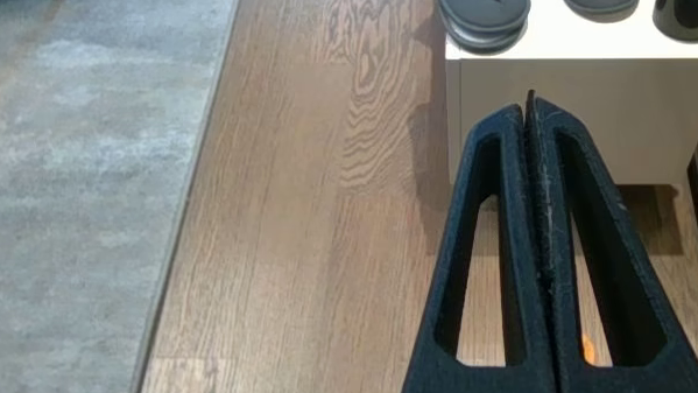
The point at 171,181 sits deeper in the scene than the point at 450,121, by 0.34 meters.
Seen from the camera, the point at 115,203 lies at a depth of 1.42 meters.
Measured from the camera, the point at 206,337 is 1.25 meters away.
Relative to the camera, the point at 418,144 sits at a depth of 1.41 meters.
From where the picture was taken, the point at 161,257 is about 1.34 meters away.
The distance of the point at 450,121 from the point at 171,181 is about 0.58 meters.
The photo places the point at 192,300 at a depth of 1.29 meters.
